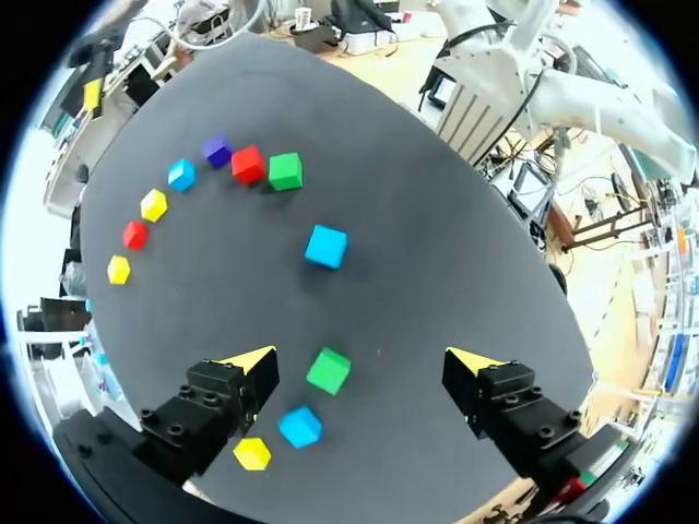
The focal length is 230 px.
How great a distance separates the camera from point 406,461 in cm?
20.1

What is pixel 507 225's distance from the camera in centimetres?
23.9

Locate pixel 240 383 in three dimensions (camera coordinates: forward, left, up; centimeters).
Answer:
(6.8, 4.3, -4.3)

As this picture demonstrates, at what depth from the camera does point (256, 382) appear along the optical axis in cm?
8.0

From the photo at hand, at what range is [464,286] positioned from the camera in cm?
22.9

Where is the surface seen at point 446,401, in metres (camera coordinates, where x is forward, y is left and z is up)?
(0.212, -0.096, -0.150)

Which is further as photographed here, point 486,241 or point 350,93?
point 350,93

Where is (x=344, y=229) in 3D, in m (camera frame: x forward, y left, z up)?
(0.236, 0.016, 0.039)

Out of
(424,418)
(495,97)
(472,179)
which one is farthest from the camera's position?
(495,97)

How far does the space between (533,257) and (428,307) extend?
6.38 inches

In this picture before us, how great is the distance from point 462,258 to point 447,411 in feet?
0.57

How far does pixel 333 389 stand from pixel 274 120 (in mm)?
336

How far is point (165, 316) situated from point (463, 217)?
0.40 meters

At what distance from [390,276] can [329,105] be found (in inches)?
9.75

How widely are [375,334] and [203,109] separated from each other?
45.8 centimetres

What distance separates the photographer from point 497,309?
0.23 metres

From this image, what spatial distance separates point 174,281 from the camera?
0.23m

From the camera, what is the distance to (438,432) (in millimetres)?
206

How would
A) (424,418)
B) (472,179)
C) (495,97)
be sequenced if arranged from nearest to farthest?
(424,418) < (472,179) < (495,97)

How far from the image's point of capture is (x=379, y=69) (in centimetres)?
115.4

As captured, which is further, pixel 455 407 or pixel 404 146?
pixel 404 146

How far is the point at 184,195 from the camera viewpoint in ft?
0.80
